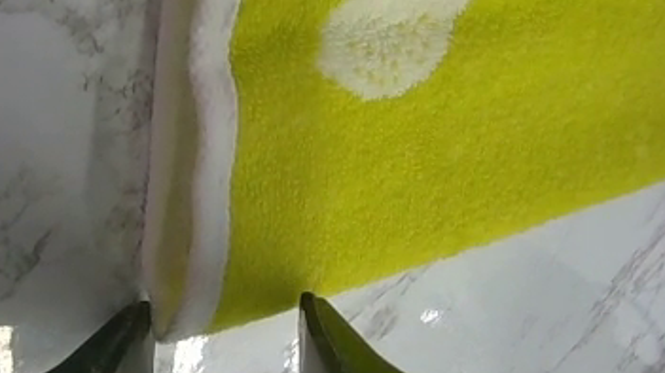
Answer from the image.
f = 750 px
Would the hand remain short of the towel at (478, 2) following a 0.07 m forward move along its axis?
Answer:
nope
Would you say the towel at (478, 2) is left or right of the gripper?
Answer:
Right, I think.
